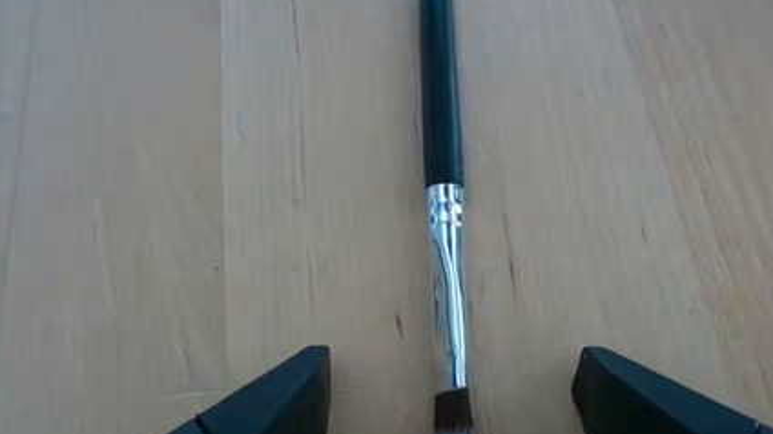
Q: how far are the fingertips from the thin dark-handled paintbrush located at (440, 197)? Tell me briefly.
Answer:
1.3 inches.
